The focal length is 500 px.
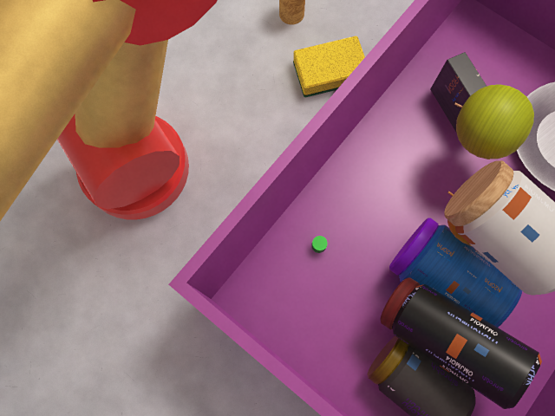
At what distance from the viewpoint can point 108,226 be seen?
0.663 metres

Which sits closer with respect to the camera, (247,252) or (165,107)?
(247,252)

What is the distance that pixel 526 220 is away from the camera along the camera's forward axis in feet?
1.460

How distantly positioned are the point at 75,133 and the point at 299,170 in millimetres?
246

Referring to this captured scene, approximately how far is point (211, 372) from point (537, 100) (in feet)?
1.838

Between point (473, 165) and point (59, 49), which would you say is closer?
point (59, 49)

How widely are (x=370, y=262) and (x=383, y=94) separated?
238 millimetres

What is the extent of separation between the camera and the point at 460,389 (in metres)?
0.545

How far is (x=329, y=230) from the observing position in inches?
25.79

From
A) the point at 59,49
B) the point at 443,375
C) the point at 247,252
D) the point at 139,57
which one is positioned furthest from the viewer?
the point at 247,252

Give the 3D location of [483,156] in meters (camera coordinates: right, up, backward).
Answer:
(0.232, 0.058, -0.569)

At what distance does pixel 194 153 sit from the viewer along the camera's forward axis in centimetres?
68.9

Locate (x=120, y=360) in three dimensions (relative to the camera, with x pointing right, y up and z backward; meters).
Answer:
(-0.193, -0.186, -0.617)

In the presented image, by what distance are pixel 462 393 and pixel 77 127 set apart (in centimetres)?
49.8

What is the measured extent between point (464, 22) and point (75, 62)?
0.601 meters

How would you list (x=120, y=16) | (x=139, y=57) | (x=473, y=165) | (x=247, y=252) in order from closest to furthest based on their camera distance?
(x=120, y=16) < (x=139, y=57) < (x=247, y=252) < (x=473, y=165)

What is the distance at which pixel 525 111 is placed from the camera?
1.761 ft

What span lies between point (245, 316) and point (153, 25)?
0.374 meters

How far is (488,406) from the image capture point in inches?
23.47

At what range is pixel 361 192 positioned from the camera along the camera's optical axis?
668mm

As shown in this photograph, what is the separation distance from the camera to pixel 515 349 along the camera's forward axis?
486 millimetres

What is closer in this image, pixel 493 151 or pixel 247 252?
pixel 493 151

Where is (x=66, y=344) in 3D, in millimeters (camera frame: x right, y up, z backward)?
(-261, -169, -623)
